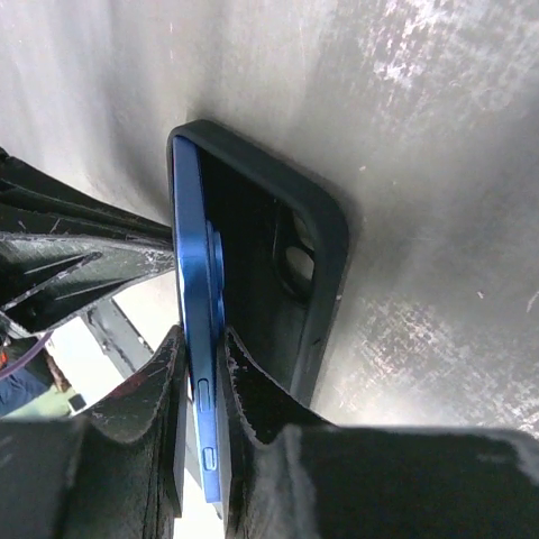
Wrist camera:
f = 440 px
the blue-edged phone at (199, 249) less than 0.08m from the end effector fingertips Answer: Yes.
